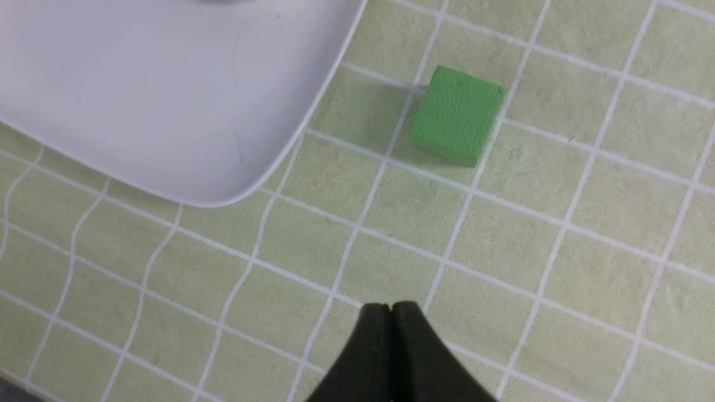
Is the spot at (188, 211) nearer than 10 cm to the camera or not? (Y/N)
N

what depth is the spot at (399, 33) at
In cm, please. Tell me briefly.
The camera is separated from the spot at (399, 33) by 27.6 cm.

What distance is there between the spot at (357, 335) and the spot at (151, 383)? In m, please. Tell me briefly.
The 3D distance between the spot at (357, 335) and the spot at (151, 383) comes to 0.226 m.

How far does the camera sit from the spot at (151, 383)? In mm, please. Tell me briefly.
Seen from the camera, the spot at (151, 383) lies at a depth of 278 mm.

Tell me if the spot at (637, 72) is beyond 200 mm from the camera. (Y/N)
Y

